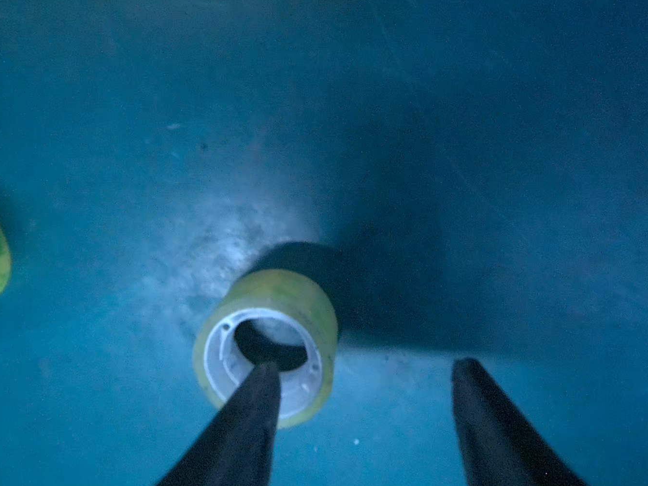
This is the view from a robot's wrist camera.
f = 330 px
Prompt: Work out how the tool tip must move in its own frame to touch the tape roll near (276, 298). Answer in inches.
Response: Left 1.0 in, then up 0.9 in, then forward 0.5 in

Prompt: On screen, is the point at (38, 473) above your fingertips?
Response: No

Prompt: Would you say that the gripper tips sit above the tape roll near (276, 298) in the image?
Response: No

